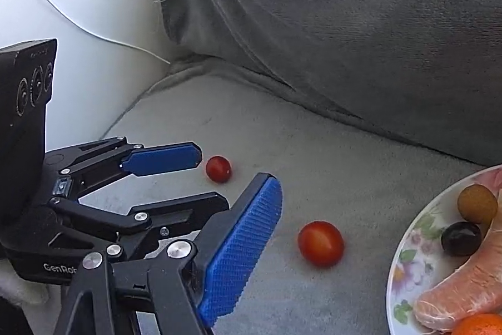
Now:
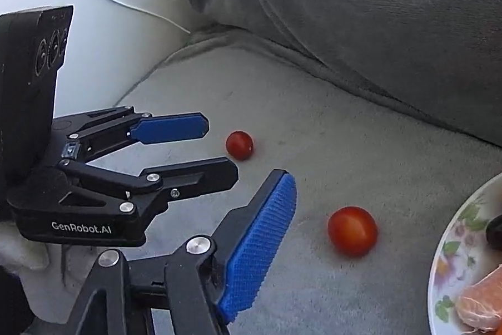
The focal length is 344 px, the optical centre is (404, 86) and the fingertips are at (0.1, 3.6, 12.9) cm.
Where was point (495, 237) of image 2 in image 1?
[450, 244]
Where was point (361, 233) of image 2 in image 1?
[327, 246]
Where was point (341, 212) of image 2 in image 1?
[309, 226]
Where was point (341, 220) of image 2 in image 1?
[309, 234]
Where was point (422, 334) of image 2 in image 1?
out of view
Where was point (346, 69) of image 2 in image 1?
[313, 92]
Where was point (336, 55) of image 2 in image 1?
[303, 79]
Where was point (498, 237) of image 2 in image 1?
[453, 244]
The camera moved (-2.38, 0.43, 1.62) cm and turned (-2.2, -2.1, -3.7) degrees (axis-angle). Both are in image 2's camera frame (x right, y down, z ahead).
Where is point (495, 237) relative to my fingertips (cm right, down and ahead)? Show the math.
In image 1: (450, 244)
Lens distortion: too large to triangulate
Estimated depth ~ 18.0 cm
Right of the camera ~ 5.2 cm
Down from the camera ~ 8.8 cm
From the fingertips = (right, down, depth) - fingertips = (5.2, 8.8, 18.0) - (0.1, 3.6, 12.9) = (5.1, 5.2, 5.1) cm
Between the fingers? no
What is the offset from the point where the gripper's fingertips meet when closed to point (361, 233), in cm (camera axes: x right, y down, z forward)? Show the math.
In image 1: (327, 246)
Lens distortion: too large to triangulate
Estimated depth ~ 19.8 cm
Right of the camera ~ -2.7 cm
Down from the camera ~ 9.2 cm
From the fingertips = (right, down, depth) - fingertips = (-2.7, 9.2, 19.8) - (0.1, 3.6, 12.9) = (-2.8, 5.6, 6.9) cm
Between the fingers? no
